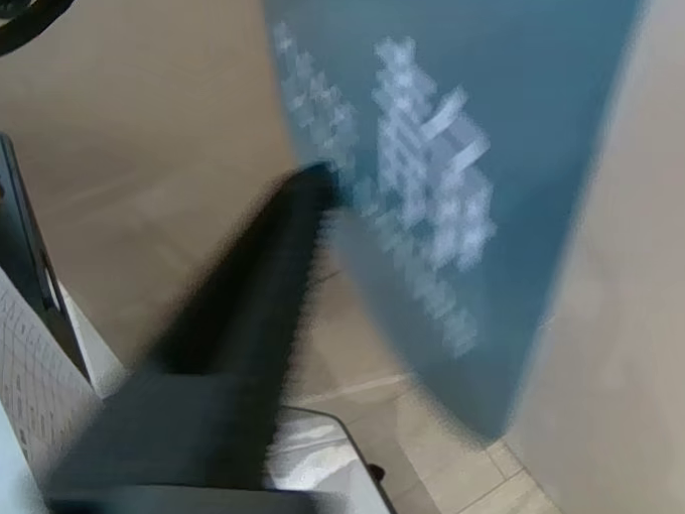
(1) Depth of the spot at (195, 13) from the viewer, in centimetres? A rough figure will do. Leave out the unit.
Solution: 76
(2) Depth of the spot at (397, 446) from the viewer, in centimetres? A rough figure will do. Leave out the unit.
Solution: 91
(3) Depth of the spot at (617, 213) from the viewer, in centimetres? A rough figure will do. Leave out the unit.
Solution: 45
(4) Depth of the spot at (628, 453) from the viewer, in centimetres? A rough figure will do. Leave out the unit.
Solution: 61
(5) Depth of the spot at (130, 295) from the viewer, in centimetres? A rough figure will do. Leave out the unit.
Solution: 95
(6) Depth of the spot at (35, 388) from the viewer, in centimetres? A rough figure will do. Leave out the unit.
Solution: 40
